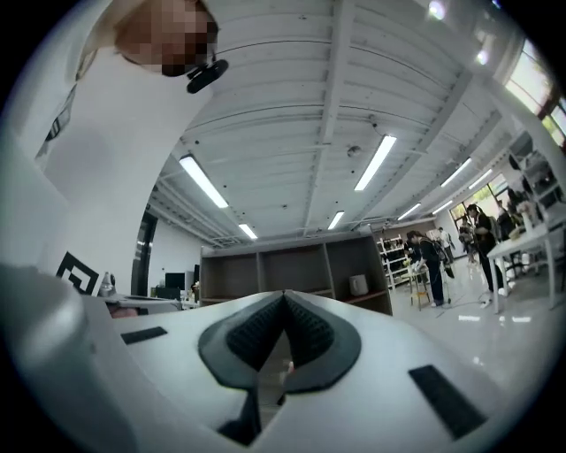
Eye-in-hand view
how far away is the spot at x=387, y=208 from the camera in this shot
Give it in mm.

3830

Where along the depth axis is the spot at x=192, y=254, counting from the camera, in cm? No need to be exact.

381

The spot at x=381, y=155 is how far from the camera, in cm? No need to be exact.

152

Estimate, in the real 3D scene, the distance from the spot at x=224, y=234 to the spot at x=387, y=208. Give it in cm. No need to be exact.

555

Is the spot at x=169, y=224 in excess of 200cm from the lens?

yes

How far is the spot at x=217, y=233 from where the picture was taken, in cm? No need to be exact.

401

